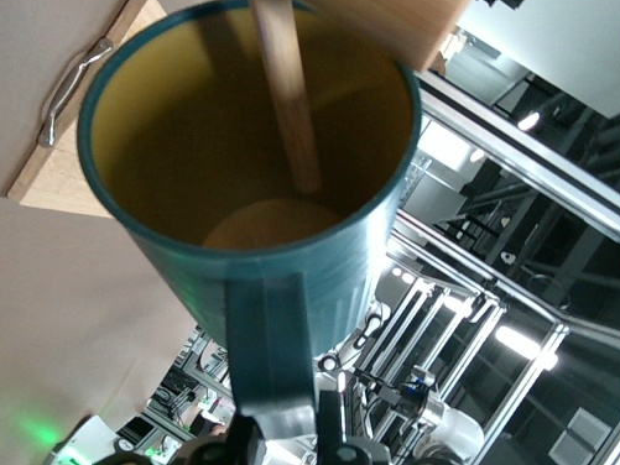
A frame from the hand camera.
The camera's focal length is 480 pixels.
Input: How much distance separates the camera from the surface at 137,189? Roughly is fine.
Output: 13cm
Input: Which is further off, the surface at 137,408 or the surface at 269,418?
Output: the surface at 137,408
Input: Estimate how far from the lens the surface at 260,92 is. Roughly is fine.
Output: 15cm
